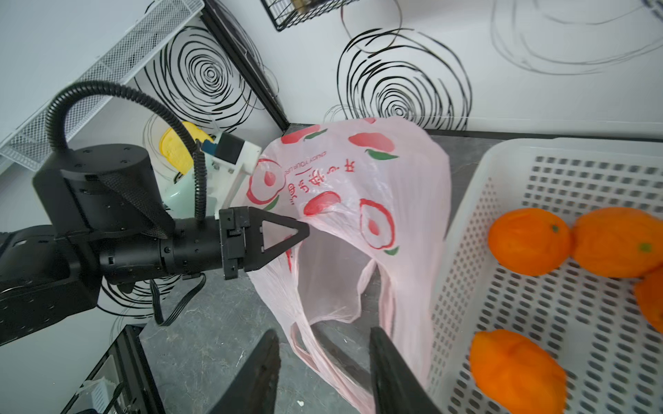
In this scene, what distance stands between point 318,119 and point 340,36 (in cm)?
26.9

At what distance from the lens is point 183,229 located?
0.23 metres

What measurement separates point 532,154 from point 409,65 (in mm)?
278

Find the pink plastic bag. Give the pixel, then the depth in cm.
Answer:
(358,186), 24.2 cm

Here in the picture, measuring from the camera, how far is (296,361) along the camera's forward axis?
1.240 ft

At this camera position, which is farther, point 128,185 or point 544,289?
point 544,289

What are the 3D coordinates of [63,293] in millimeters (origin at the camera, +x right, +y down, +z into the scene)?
(-211, 66, 186)

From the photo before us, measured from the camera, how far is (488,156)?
0.29 m

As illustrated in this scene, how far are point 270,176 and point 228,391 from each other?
0.28 m

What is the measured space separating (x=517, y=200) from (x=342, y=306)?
0.29 metres

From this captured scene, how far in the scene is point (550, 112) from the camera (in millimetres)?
378

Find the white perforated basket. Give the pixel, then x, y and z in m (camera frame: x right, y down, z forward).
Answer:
[466, 229], at (0.166, 0.025, 0.270)

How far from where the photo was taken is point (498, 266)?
1.054ft

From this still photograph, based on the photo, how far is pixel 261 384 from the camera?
0.07m

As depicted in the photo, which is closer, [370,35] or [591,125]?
[591,125]

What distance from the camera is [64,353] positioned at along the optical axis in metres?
0.55

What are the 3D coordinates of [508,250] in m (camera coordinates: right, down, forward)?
(0.216, 0.049, 0.273)

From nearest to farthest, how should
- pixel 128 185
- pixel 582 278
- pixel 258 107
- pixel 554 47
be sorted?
pixel 128 185, pixel 582 278, pixel 554 47, pixel 258 107

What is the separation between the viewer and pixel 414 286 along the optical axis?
0.22 meters
